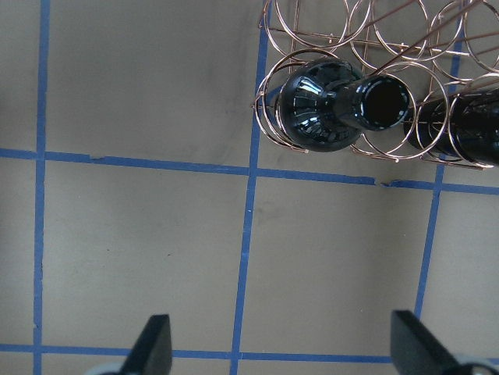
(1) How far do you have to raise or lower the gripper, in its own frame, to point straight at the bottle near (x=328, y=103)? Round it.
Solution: Up by 11 cm.
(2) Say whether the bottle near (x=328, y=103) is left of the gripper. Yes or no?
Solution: no
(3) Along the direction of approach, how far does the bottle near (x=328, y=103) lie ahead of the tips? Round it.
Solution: Approximately 9 cm.
